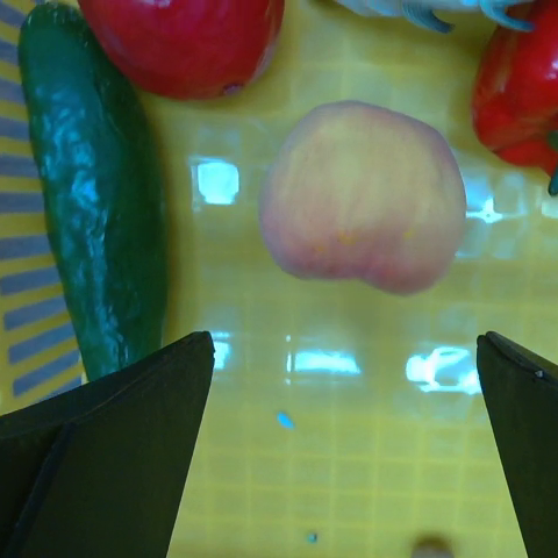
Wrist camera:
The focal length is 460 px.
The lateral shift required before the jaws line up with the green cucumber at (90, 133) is 100 millimetres left.
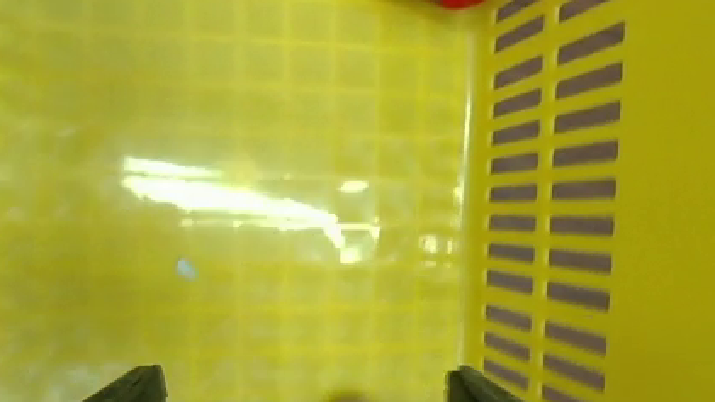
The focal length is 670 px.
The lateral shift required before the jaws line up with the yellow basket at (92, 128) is 101 millimetres left.
